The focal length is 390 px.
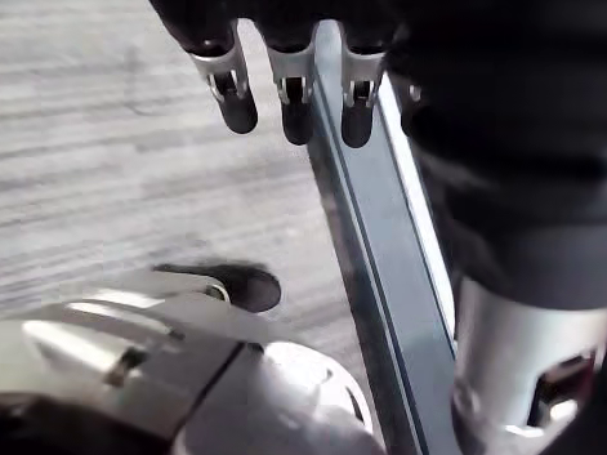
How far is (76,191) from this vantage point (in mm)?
549

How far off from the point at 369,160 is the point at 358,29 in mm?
401

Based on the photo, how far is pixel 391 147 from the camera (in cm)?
50.6

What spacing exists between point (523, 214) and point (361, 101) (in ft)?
0.355

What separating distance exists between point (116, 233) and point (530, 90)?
22.50 inches

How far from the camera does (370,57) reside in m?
0.131

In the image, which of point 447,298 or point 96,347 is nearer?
point 96,347

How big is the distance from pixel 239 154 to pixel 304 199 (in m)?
0.120

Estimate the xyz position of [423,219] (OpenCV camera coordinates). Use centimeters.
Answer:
(15.7, -1.0, 49.5)

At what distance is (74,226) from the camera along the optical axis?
0.541 meters

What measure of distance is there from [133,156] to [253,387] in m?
0.478

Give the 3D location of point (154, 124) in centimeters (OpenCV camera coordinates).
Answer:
(-21.1, -14.7, 58.7)

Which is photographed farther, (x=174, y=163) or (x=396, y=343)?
(x=174, y=163)

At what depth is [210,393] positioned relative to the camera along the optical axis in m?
0.171

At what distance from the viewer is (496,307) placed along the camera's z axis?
7.7 cm

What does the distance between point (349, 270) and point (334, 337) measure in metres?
0.105

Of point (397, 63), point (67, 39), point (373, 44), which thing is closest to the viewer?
point (397, 63)

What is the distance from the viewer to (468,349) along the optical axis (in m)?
0.090

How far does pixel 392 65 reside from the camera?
0.231ft

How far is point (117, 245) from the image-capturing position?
1.799 ft

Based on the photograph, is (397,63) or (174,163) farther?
(174,163)

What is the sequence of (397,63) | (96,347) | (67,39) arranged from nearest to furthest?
(397,63) → (96,347) → (67,39)

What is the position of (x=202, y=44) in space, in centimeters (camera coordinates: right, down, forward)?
(-2.8, -5.2, 11.5)
